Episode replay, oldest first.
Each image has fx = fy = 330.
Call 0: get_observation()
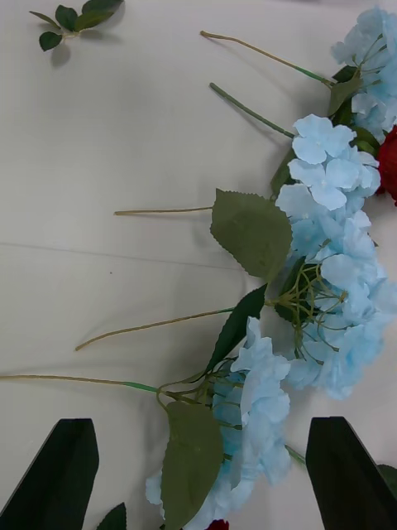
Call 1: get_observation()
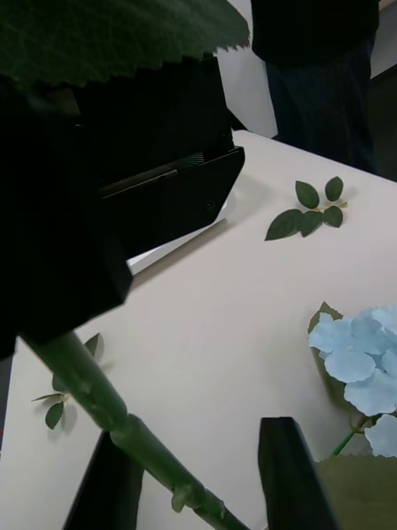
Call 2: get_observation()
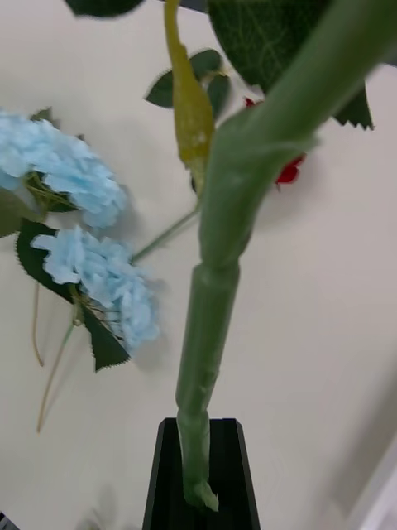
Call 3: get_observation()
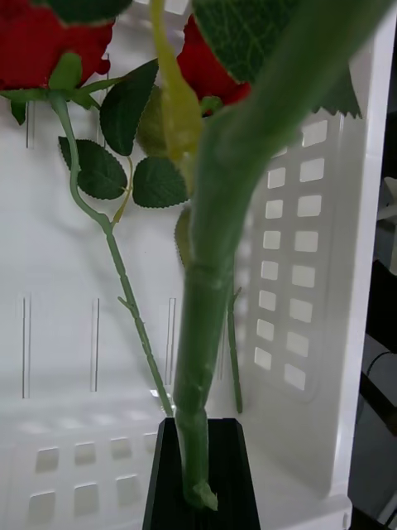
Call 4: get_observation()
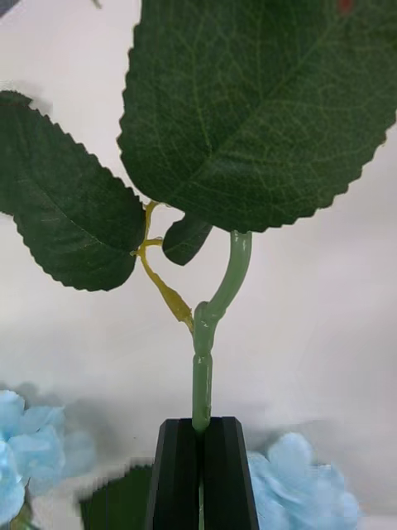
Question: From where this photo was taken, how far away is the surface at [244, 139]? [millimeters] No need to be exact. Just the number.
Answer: 64

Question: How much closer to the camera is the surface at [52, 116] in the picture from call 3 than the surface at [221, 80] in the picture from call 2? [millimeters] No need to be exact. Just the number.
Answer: 161

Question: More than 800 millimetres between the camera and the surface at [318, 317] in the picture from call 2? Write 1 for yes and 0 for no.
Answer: 0

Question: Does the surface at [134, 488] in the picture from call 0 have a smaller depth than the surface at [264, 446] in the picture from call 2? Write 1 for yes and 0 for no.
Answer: 1

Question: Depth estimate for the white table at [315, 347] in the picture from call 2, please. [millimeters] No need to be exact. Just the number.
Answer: 348

